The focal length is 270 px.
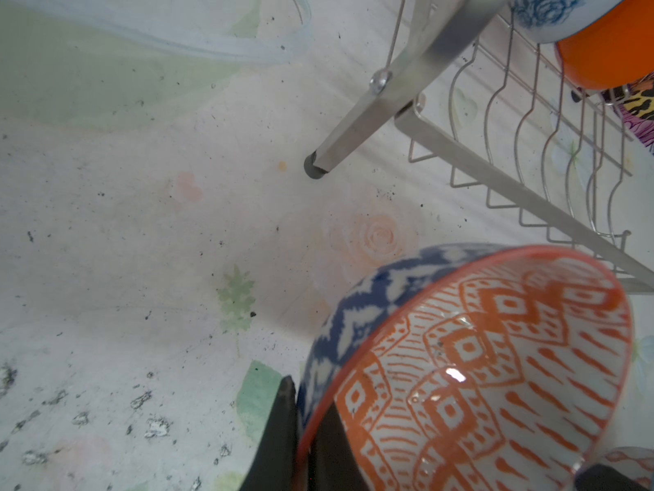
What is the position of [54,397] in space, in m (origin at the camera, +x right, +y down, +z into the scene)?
(-0.124, 0.065, 0.117)

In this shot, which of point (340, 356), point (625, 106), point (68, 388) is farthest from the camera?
point (625, 106)

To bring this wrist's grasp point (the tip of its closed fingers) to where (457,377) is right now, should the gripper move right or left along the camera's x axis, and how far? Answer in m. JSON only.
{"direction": "right", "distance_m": 0.068}

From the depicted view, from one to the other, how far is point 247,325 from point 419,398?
0.314 ft

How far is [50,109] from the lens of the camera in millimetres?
122

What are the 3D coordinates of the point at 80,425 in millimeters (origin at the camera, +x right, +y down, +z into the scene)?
(-114, 78, 121)

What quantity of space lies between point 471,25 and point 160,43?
0.524 ft

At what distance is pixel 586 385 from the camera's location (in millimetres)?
110

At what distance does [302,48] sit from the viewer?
7.52 inches

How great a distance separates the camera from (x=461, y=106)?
0.26m

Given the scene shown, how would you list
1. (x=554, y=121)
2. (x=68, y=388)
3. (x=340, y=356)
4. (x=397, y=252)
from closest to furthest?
(x=340, y=356) → (x=68, y=388) → (x=397, y=252) → (x=554, y=121)

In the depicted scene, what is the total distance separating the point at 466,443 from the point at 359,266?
0.10 m

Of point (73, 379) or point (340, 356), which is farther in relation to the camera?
point (73, 379)

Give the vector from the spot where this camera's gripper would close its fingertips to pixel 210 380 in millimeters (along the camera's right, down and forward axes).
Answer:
(-55, 21, 53)

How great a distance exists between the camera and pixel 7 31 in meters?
0.12

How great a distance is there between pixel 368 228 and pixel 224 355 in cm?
12.4

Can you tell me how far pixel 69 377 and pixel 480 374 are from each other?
7.37 inches

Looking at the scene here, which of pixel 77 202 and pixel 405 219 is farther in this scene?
pixel 405 219

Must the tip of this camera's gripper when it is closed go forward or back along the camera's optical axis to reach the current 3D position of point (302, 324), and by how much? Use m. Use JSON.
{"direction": "forward", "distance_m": 0.080}

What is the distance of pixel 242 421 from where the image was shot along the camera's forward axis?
0.15m

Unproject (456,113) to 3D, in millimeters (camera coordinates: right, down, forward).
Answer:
(118, -114, 261)

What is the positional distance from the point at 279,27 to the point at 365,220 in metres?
0.14

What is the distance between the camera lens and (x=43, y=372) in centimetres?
11.5

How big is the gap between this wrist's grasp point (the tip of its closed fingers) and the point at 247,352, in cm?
7.4

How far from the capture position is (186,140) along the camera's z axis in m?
0.15

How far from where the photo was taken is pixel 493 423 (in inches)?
4.97
